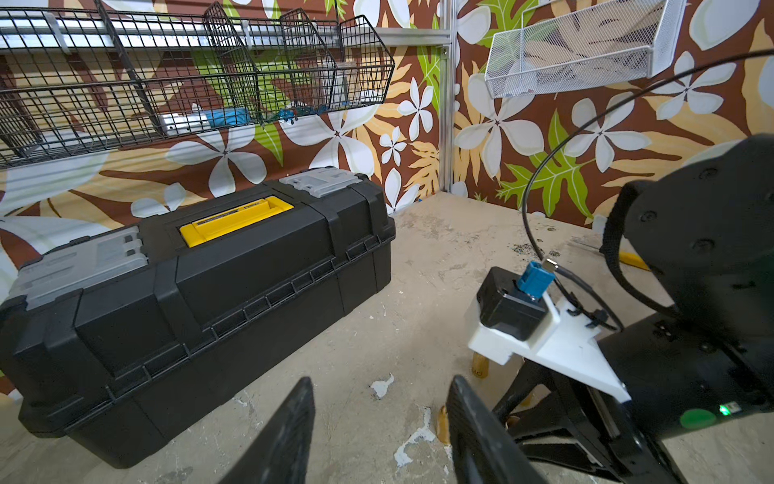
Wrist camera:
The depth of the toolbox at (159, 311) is 0.25 m.
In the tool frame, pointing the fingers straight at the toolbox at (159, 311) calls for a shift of 0.21 m to the left and 0.08 m down.
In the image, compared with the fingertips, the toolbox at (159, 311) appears higher.
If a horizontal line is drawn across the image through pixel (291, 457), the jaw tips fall above it.
